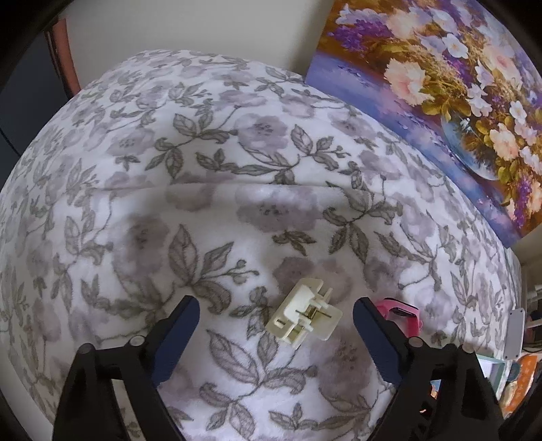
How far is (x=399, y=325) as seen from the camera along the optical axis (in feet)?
0.55

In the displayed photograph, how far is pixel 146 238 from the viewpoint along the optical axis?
0.16 meters

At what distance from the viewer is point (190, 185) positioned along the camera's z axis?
17.1cm

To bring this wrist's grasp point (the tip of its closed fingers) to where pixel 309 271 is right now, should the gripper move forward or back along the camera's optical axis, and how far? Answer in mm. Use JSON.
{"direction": "forward", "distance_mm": 45}

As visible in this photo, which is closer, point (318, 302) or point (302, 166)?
point (318, 302)

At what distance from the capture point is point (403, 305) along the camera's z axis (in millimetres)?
159

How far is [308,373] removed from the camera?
0.15m

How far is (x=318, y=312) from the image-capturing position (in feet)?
0.41

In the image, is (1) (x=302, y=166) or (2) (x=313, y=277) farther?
(1) (x=302, y=166)

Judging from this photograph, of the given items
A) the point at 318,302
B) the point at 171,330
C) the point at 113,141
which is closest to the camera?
the point at 171,330

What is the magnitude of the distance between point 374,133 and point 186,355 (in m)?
0.35

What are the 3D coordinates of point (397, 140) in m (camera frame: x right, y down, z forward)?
(0.198, -0.158, 0.266)

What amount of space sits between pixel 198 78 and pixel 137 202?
0.25 m

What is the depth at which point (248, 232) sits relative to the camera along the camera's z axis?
17.8 centimetres

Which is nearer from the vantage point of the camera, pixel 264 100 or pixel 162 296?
pixel 162 296

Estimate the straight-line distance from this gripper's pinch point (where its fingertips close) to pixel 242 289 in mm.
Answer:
40

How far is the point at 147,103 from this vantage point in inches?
8.61

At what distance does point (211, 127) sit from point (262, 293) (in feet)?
0.64

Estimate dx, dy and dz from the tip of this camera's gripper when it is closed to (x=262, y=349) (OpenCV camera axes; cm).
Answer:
(-1.0, 5.3, 1.7)

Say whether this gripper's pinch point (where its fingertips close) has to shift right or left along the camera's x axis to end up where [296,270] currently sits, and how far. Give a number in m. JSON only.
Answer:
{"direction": "right", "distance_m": 0.019}

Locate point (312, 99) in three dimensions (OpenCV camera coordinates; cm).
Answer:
(5.7, -21.0, 26.2)

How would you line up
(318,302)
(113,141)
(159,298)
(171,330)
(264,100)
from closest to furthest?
(171,330) < (318,302) < (159,298) < (113,141) < (264,100)

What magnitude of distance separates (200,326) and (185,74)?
38.3cm

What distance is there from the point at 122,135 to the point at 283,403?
346 millimetres

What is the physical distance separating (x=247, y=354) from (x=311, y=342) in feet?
0.17

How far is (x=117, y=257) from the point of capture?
0.489 feet

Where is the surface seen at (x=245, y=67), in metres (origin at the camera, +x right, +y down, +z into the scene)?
(-0.052, -0.306, 0.278)
